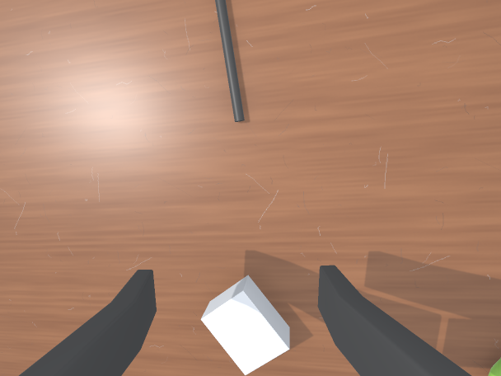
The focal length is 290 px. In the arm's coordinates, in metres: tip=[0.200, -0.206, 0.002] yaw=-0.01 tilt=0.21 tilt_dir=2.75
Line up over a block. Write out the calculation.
Block: pixel (247, 326)
Spot straight below the gripper: (251, 250)
Offset right in the picture ≈ 0.000 m
Offset up in the picture ≈ -0.032 m
Picture right, in the arm's axes = (cos(yaw), sin(yaw)) = (cos(-0.01), sin(-0.01)) = (1.000, -0.010)
Picture up, in the arm's axes = (-sin(yaw), cos(yaw)) = (0.010, 1.000)
Move = offset right × picture right + offset up × picture up = 0.000 × (1.000, -0.010) + (-0.032) × (0.010, 1.000) = (0.000, -0.032) m
New position = tip + move = (0.200, -0.206) + (0.000, -0.032) = (0.200, -0.238) m
Distance to move = √(0.000² + (-0.032)²) = 0.032 m
Already lined up (within 0.02 m)? 0.032 ≥ 0.02, so no
